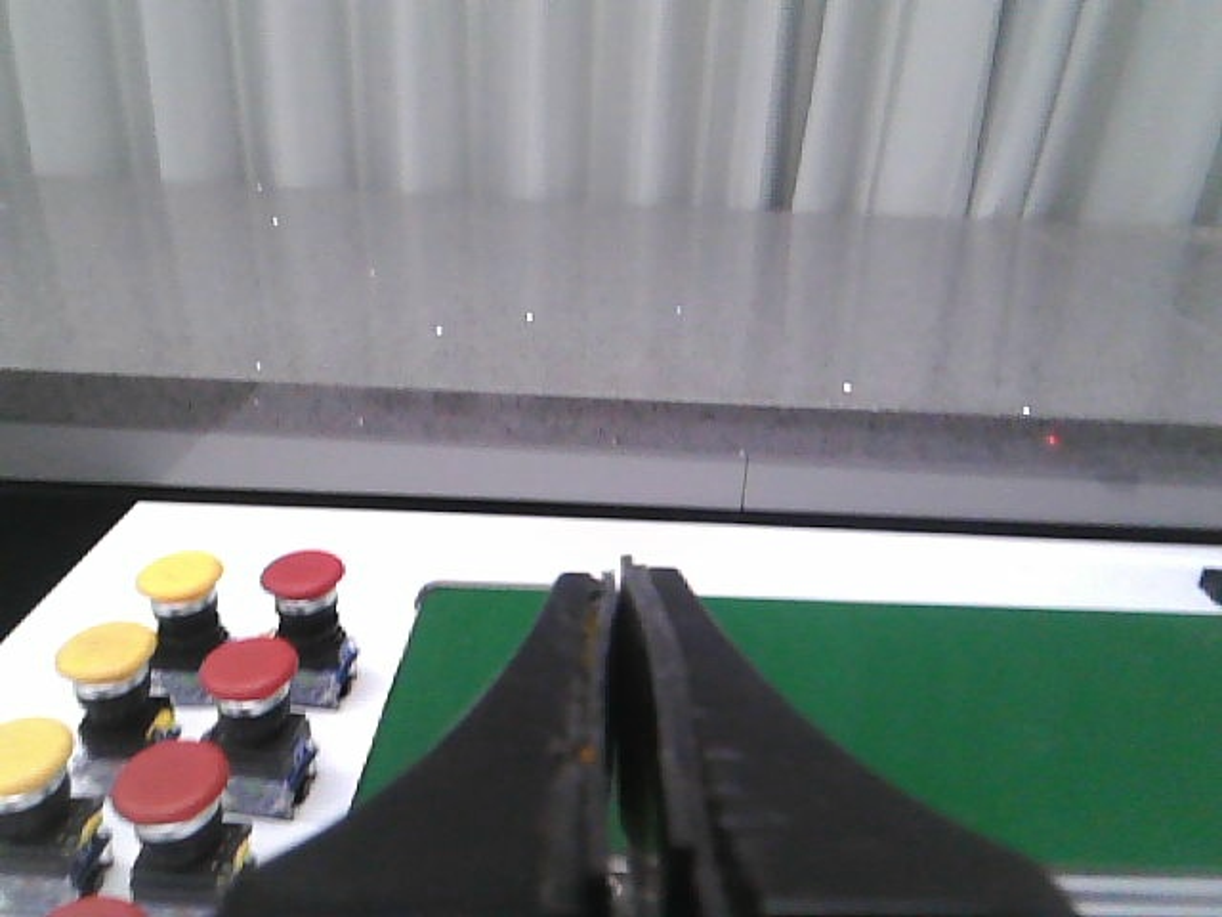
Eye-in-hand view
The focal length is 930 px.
Q1. In this image, is the red button seen at (172, 782) narrower than 6 cm? (yes/no)
A1. Yes.

Q2. Checking: how far is the red button seen at (172, 782) from my camera right now? Tell me briefly.
A2. Looks like 32.7 cm.

